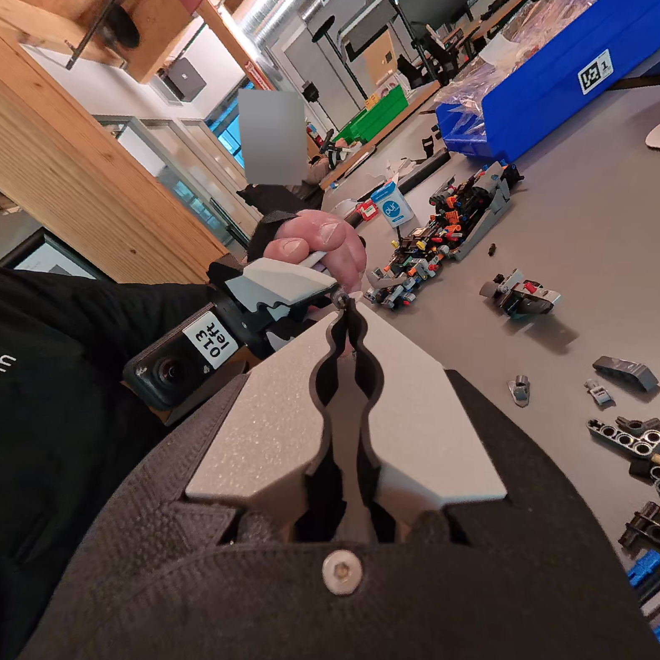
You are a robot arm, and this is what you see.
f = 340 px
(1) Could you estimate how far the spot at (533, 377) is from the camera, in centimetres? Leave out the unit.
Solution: 23.0
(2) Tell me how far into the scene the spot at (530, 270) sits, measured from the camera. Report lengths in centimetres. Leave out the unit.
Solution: 30.9
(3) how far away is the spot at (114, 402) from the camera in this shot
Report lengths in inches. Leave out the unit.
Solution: 13.1
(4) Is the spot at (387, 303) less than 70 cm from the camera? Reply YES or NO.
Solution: YES
